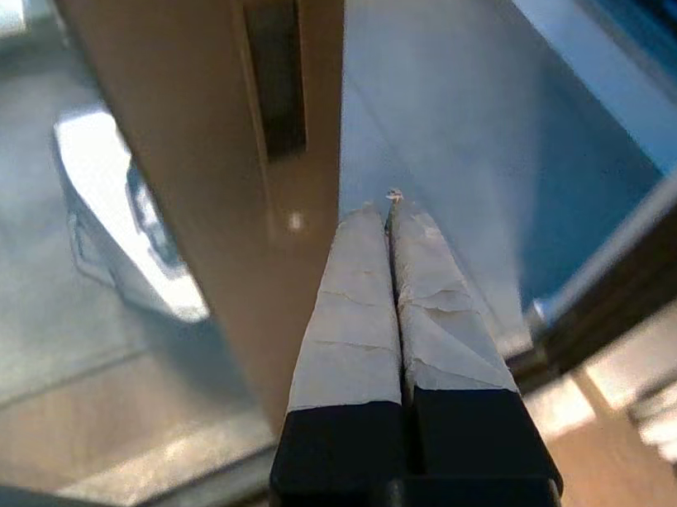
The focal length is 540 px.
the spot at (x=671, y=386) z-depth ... 3 feet
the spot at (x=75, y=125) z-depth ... 5 feet
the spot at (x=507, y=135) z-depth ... 5 feet
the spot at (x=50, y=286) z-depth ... 4 feet
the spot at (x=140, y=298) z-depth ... 4 feet
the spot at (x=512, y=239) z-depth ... 5 feet
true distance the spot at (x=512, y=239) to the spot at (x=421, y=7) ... 3 feet
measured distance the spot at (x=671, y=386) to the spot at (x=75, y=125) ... 5 feet
